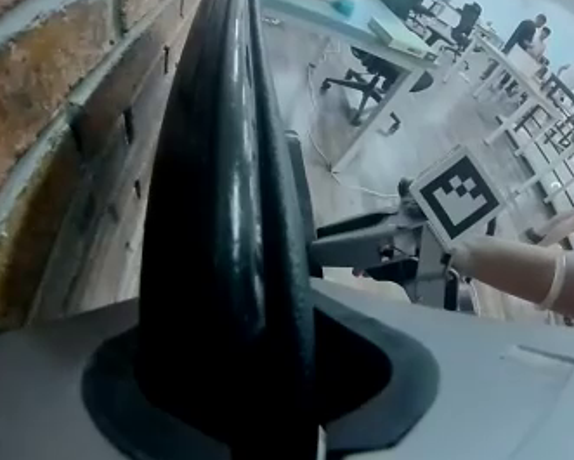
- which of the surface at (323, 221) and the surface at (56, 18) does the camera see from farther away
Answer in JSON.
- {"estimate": "surface at (323, 221)"}
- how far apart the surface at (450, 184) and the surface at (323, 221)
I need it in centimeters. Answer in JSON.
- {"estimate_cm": 104.3}
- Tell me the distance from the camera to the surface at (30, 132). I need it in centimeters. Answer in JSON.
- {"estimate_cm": 7.7}
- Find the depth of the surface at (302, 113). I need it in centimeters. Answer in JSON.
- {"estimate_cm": 152.4}
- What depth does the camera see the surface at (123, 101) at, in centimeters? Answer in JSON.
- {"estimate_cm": 17.2}
